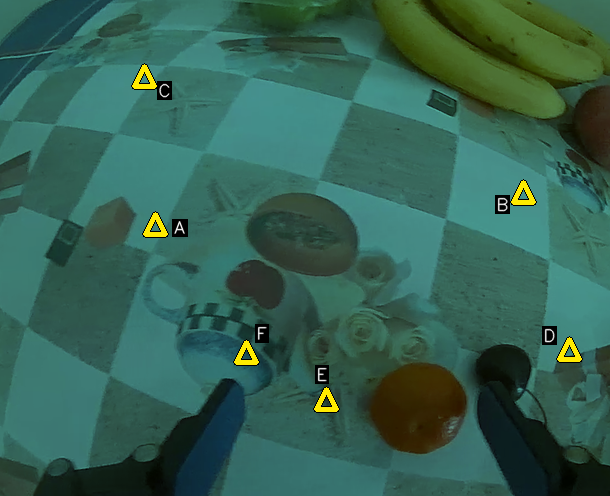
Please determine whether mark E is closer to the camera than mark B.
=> Yep
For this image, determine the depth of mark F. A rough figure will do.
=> 6 inches
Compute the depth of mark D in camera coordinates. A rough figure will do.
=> 5 inches
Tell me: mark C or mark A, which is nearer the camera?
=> Mark A
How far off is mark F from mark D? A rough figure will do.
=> 7 inches
